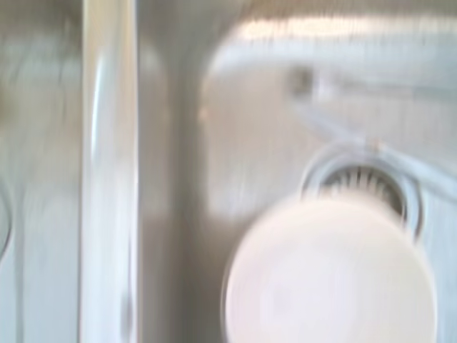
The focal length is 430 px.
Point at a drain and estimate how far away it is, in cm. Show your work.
Pixel: (358, 171)
Endpoints: (314, 162), (421, 205)
Size in the image = sqrt((421 - 314)^2 + (205 - 162)^2) = 115 px
Actual size ≈ 10.9 cm
Depth = focal length * actual size / size in the image = 430 * 10.9 / 115 = 40.8 cm
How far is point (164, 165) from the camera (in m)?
0.399
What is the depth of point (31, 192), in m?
0.394
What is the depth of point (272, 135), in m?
0.410
